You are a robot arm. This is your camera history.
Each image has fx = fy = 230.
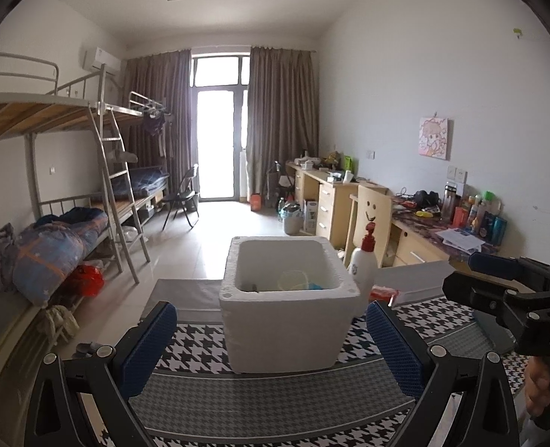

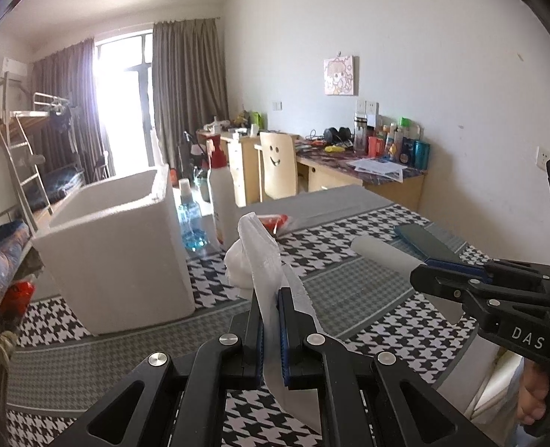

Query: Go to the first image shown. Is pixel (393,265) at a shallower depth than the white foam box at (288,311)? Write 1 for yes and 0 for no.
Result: 0
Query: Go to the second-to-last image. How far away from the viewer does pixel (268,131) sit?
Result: 3.52 metres
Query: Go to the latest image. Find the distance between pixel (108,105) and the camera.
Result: 2.53 metres
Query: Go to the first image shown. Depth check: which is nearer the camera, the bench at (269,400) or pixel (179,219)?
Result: the bench at (269,400)
